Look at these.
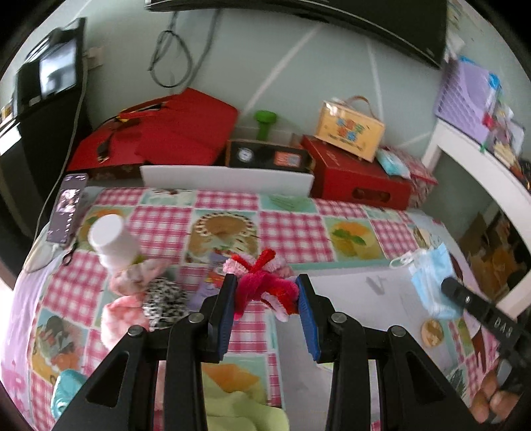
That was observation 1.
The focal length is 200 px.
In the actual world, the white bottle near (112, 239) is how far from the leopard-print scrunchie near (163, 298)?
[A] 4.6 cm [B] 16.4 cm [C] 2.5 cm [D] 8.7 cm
D
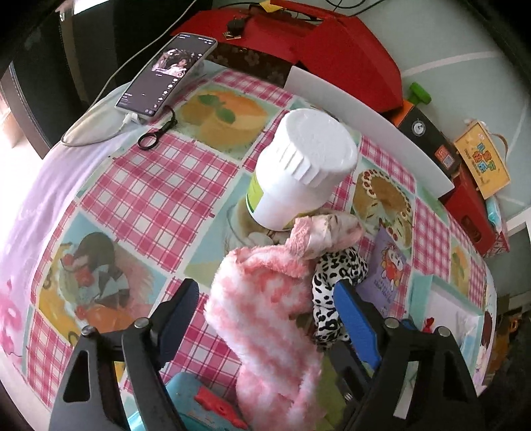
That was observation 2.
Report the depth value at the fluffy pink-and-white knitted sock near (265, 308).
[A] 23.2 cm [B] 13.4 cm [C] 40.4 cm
B
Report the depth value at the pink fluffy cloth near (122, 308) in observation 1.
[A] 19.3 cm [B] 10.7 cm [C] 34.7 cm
A
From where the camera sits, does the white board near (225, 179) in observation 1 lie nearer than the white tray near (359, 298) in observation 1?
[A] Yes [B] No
B
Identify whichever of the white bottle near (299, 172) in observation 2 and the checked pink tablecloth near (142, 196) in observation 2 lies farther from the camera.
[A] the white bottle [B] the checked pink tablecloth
B
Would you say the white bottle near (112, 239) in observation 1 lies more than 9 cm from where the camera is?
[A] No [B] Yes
B
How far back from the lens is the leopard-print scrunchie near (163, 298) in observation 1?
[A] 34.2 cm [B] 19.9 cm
B
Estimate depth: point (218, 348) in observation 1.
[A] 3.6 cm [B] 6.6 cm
B
